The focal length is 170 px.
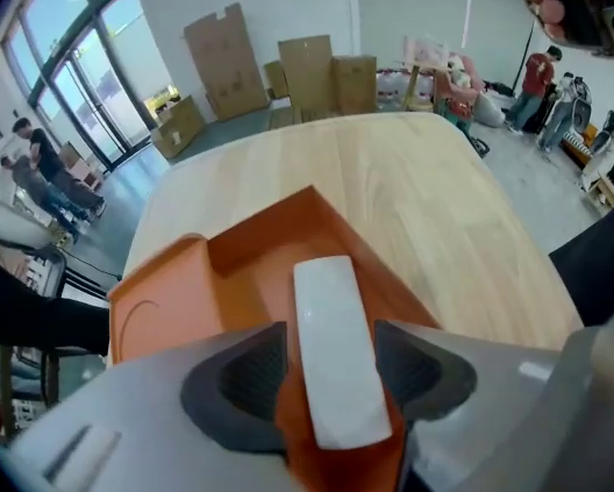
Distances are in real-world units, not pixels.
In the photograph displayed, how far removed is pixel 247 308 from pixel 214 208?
0.188 m

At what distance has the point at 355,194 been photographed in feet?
0.765

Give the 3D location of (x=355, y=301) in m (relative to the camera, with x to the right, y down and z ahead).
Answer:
(0.040, 0.047, 0.141)

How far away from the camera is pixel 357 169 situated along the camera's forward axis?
258mm

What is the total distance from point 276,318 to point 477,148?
214.1cm

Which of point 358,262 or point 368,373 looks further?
point 358,262

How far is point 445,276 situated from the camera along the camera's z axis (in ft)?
0.503

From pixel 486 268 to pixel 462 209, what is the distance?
87 millimetres

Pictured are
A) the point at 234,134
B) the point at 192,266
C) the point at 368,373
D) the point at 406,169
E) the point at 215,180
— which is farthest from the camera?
the point at 234,134

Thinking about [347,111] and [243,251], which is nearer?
[243,251]

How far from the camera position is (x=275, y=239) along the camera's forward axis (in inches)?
8.03

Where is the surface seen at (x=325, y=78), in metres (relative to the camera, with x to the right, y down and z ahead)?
(0.139, -1.768, 1.404)

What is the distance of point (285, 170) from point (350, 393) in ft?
1.024

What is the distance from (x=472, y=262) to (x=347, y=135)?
0.316 metres

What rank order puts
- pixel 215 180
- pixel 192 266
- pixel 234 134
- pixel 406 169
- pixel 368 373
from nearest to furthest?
pixel 368 373, pixel 192 266, pixel 406 169, pixel 215 180, pixel 234 134

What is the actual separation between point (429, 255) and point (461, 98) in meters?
1.936

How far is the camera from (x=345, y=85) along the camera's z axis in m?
1.402

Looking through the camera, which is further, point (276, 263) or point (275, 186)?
point (275, 186)

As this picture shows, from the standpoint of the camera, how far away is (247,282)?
0.647 feet

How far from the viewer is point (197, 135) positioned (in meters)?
1.799

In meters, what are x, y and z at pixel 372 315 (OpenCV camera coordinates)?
(0.061, 0.067, 0.154)

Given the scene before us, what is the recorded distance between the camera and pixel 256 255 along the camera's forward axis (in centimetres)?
20.8

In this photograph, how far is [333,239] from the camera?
0.200 metres
